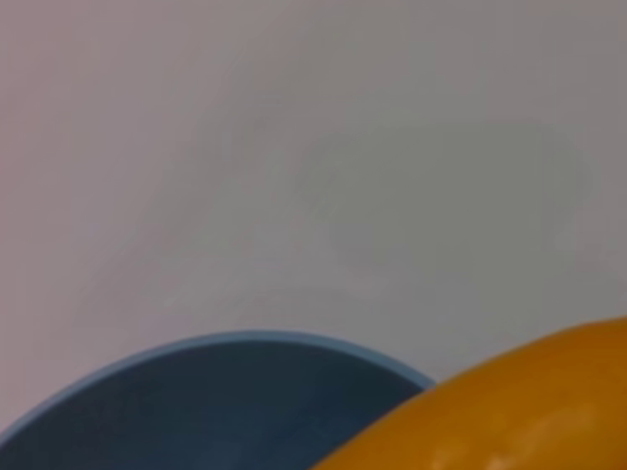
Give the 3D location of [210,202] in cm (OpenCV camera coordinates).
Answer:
(-4.0, -1.3, 33.7)

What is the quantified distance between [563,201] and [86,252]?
179 millimetres

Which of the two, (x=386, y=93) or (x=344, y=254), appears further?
(x=386, y=93)

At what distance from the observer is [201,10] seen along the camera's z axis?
0.412 m

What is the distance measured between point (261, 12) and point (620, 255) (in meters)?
0.206

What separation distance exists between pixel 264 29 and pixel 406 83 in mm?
80

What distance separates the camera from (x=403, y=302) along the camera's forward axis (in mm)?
292

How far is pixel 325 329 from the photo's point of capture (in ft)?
0.956

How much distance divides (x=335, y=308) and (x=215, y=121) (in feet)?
0.364

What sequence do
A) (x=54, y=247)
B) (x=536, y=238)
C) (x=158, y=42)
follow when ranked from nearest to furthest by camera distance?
(x=536, y=238)
(x=54, y=247)
(x=158, y=42)

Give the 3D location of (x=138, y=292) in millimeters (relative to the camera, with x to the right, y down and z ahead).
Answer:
(-63, 21, 318)

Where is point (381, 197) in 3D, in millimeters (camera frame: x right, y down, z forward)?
(25, -14, 321)

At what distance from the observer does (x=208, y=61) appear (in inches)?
15.28

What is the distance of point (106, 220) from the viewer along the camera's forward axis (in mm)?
343

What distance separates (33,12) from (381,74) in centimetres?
19.0

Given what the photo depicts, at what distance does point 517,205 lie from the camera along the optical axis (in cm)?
30.6

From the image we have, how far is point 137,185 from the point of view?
35.0 centimetres

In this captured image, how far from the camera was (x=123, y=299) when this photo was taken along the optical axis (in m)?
0.317

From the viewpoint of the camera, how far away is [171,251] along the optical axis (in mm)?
326

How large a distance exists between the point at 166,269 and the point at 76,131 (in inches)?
3.69

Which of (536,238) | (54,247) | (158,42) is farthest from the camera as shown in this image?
(158,42)

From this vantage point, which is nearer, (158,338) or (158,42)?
(158,338)
